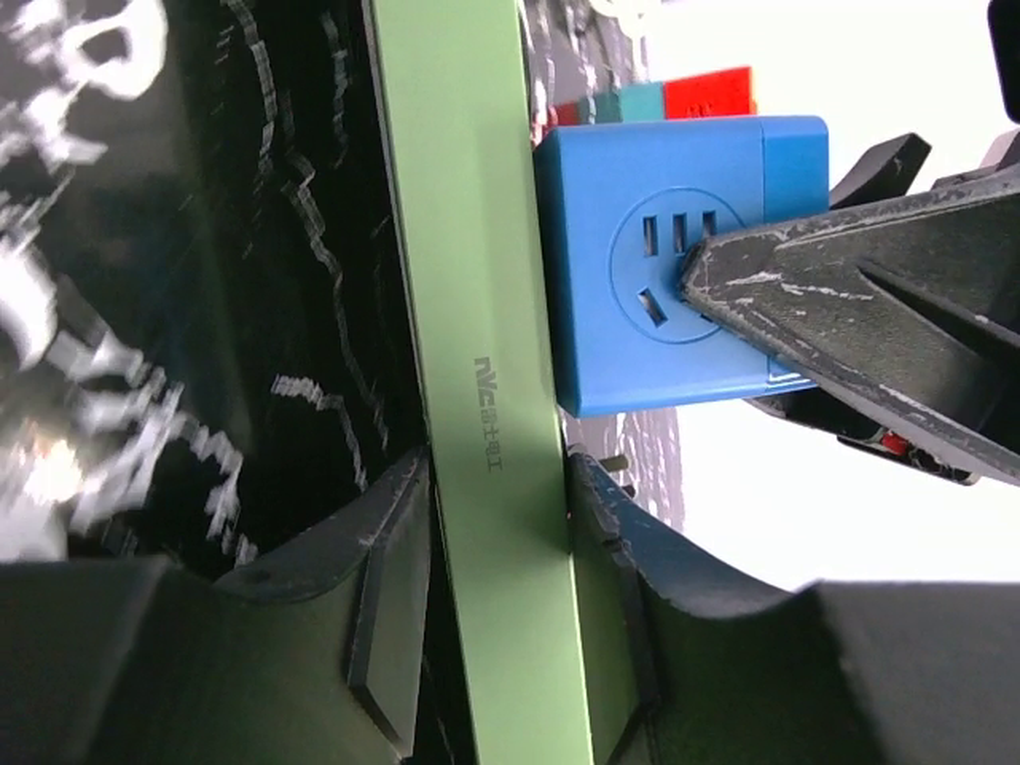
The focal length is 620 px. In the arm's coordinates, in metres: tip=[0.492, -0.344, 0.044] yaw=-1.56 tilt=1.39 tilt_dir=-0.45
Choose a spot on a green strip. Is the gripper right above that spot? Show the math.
Green strip: pixel (451, 62)
Spot straight below the gripper: (394, 471)
Offset right in the image ~ -0.047 m (measured parallel to the ground, though from here the point appears right of the landing spot)
Offset up in the image ~ 0.075 m
Image right, in the arm's axes = (cos(yaw), sin(yaw)) = (cos(-1.56), sin(-1.56)) = (0.011, -1.000)
Image up, in the arm's axes = (-sin(yaw), cos(yaw)) = (1.000, 0.011)
Move = offset right * image right + offset up * image up = -0.047 * (0.011, -1.000) + 0.075 * (1.000, 0.011) = (0.074, 0.048) m
Target = tip + move = (0.492, -0.344) + (0.074, 0.048) = (0.566, -0.296) m
Distance to move = sqrt(0.074**2 + 0.048**2) = 0.088 m
Lined up (within 0.02 m)? 0.088 >= 0.02, so no
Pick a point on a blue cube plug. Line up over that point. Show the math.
Blue cube plug: pixel (631, 192)
Spot straight below the gripper: (394, 471)
Offset right in the image ~ -0.027 m (measured parallel to the ground, though from here the point appears right of the landing spot)
Offset up in the image ~ 0.051 m
Image right, in the arm's axes = (cos(yaw), sin(yaw)) = (cos(-1.56), sin(-1.56)) = (0.011, -1.000)
Image up, in the arm's axes = (-sin(yaw), cos(yaw)) = (1.000, 0.011)
Move = offset right * image right + offset up * image up = -0.027 * (0.011, -1.000) + 0.051 * (1.000, 0.011) = (0.051, 0.028) m
Target = tip + move = (0.492, -0.344) + (0.051, 0.028) = (0.543, -0.316) m
Distance to move = sqrt(0.051**2 + 0.028**2) = 0.058 m
Lined up before moving (within 0.02 m)? 0.058 >= 0.02, so no
